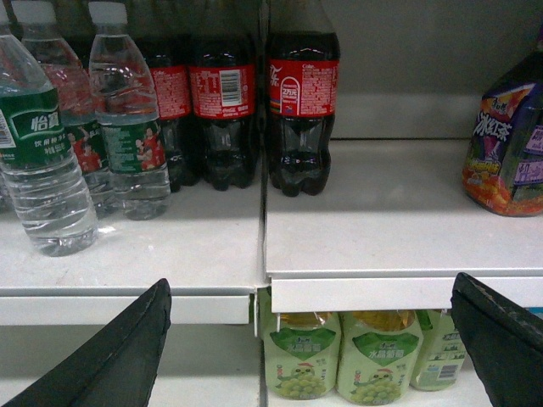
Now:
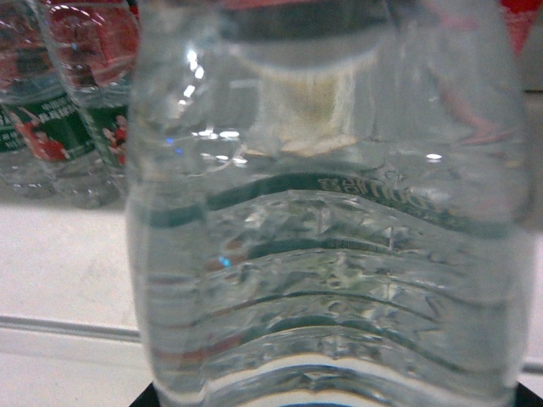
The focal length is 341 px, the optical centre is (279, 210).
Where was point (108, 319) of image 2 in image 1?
[46, 281]
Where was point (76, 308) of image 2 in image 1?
[18, 277]
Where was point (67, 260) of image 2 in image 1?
[12, 249]
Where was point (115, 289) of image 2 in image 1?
[55, 263]
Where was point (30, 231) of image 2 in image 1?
out of view
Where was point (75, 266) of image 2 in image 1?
[18, 252]
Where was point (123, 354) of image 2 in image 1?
[58, 305]
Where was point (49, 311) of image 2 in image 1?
out of view
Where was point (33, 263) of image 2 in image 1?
out of view
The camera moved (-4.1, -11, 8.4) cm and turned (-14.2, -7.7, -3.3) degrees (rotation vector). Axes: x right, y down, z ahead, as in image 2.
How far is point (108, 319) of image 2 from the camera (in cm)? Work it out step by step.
In image 1: (46, 281)
Lens distortion: small
Without the rotation = (46, 281) rotated by (14.2, 7.7, 3.3) degrees = (110, 182)
Shift in y = 182 − 319 = -137 px
Pixels from centre = 182 − 210 = -28 px
Depth = (focal length × move down − pixels from centre × move ahead) / shift = (341 × (-11) − (-28) × 8.4) / (-137) = (-3751 − (-235.2)) / (-137) = -3515.8 / (-137) = 25.7 cm
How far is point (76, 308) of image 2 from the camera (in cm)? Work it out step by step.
In image 1: (18, 277)
Lens distortion: small
Without the rotation = (18, 277) rotated by (14.2, 7.7, 3.3) degrees = (86, 177)
Shift in y = 177 − 308 = -131 px
Pixels from centre = 177 − 210 = -33 px
Depth = (focal length × move down − pixels from centre × move ahead) / shift = (341 × (-11) − (-33) × 8.4) / (-131) = (-3751 − (-277.2)) / (-131) = -3473.8 / (-131) = 26.5 cm
